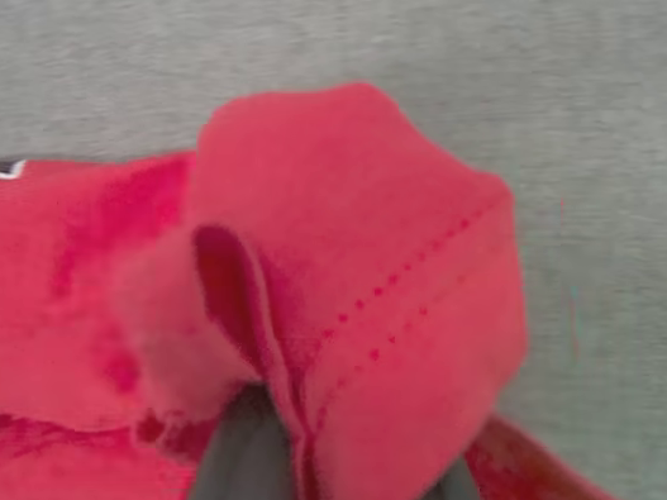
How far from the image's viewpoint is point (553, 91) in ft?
0.566

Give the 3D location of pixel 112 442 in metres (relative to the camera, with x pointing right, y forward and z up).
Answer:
(-0.060, 0.174, -0.051)

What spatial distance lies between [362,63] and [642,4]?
81mm

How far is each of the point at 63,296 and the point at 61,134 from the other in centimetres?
5.9

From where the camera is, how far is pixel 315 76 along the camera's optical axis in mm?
185

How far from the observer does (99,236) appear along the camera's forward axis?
174 millimetres

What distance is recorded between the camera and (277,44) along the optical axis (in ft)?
0.620

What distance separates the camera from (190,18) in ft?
0.643

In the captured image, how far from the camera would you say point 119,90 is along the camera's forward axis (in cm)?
19.9

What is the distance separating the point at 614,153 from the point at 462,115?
4.2 centimetres

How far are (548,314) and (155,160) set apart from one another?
11.7cm

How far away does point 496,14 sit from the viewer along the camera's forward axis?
0.177 meters

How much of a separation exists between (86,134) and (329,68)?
0.272 feet

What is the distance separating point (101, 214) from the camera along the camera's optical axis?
0.574 ft

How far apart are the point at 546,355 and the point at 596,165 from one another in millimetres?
53

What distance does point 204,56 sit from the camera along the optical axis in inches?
7.62

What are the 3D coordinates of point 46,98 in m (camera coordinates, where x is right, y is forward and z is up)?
(-0.097, 0.204, 0.051)

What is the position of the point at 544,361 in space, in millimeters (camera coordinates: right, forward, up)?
(55, 169, -29)
